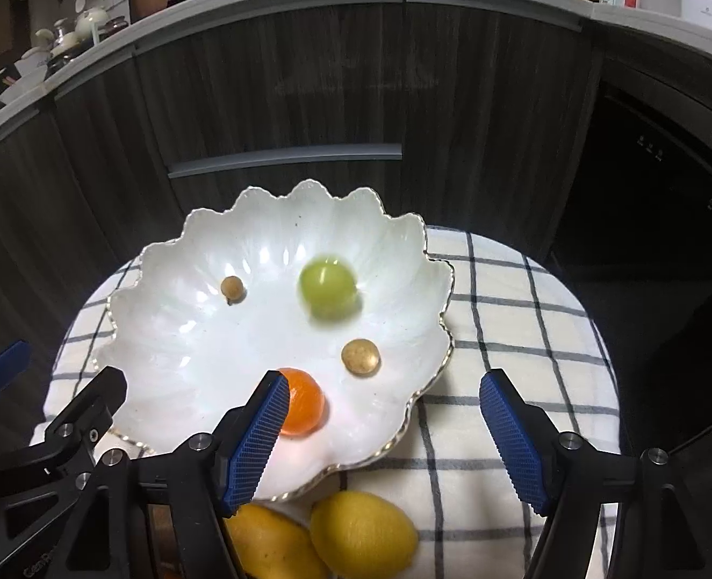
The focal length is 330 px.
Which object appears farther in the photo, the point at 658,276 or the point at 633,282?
the point at 633,282

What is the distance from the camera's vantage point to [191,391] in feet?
0.798

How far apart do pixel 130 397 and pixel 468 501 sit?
25.2 centimetres

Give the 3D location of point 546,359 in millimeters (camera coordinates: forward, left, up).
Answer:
(243, -160, -61)

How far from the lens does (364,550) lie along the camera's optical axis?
0.129 meters

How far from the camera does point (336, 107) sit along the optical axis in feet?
1.971

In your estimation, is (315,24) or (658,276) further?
(315,24)

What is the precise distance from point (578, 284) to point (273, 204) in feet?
2.225

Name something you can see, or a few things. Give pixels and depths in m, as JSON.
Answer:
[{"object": "bowl", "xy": [175, 347], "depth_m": 0.268}, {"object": "checked-cloth table", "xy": [530, 325], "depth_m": 0.268}, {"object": "lemon", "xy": [360, 535], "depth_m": 0.135}]

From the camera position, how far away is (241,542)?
0.143 m

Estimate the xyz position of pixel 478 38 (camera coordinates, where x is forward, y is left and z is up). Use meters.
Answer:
(0.458, -0.218, 0.471)

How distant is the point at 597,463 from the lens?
5.6 centimetres

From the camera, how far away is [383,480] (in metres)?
0.197

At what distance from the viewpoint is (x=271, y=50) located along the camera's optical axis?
1.671 ft

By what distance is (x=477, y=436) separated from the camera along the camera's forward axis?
0.688 ft

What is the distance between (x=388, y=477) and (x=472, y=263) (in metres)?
0.223

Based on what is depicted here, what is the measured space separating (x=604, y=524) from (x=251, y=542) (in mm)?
238

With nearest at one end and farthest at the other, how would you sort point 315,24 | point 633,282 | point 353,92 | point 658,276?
point 658,276
point 633,282
point 315,24
point 353,92
